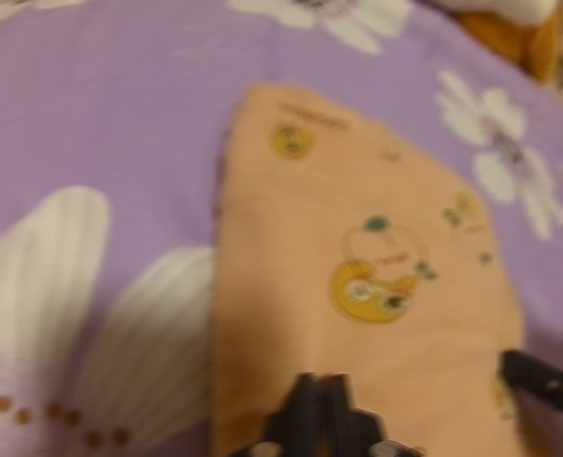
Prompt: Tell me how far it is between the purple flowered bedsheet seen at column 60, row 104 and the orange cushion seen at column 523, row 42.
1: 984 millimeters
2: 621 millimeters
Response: 2

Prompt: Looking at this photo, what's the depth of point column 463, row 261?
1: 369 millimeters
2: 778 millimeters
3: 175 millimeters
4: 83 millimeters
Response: 3

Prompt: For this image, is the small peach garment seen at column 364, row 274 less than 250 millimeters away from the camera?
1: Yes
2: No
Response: 1

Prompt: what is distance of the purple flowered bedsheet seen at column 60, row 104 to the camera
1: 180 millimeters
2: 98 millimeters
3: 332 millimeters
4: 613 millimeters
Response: 1

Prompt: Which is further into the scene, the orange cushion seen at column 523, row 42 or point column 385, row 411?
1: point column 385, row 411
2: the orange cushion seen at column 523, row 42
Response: 2

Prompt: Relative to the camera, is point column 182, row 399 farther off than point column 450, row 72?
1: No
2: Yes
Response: 1

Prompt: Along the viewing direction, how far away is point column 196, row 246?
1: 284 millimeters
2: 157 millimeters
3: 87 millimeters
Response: 2

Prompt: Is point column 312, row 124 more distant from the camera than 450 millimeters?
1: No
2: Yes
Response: 1

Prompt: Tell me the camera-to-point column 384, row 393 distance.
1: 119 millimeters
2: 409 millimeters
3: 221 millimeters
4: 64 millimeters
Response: 1

